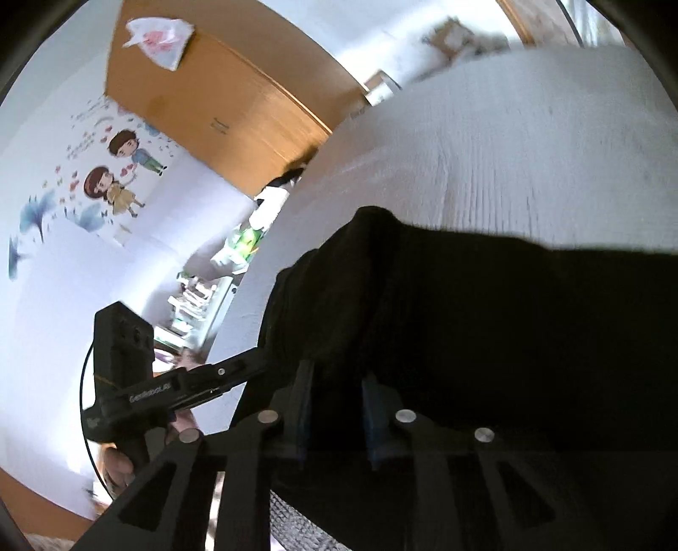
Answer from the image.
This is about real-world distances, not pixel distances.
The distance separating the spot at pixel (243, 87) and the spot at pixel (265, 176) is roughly 23 inches.
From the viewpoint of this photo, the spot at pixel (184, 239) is 51 inches away.
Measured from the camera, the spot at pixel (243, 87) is 30 inches away.
